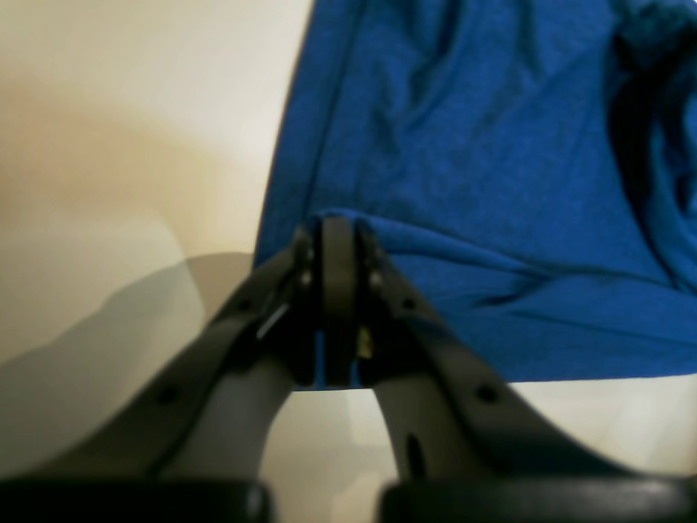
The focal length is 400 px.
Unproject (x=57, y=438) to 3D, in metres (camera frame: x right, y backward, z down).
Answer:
(-0.113, -0.146, 0.069)

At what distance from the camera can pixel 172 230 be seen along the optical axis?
0.162 meters

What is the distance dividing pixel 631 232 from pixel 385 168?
204 millimetres

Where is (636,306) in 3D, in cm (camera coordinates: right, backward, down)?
(20.3, -28.6, 3.2)

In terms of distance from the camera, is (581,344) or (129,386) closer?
(129,386)

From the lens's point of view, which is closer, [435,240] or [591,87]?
[435,240]

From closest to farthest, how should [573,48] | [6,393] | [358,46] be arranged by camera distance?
[6,393]
[358,46]
[573,48]

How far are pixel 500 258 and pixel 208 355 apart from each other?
0.197 metres

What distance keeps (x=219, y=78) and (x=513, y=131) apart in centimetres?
16.7

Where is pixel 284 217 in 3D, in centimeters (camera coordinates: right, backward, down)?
(-3.0, -18.2, -2.0)

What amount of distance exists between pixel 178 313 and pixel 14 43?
0.117 meters

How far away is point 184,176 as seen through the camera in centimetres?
16.3

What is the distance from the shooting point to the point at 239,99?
0.172 m

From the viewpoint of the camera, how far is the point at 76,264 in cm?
14.7

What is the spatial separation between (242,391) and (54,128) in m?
0.137

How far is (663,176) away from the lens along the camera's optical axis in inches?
11.37

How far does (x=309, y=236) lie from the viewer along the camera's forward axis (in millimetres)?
114

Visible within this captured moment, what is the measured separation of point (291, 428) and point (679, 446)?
0.330 meters

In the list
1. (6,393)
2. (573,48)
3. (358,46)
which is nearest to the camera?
(6,393)

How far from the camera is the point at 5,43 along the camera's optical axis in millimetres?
137

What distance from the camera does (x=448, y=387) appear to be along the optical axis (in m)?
0.065

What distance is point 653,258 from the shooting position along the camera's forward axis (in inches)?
11.83

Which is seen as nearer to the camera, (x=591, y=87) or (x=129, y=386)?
(x=129, y=386)
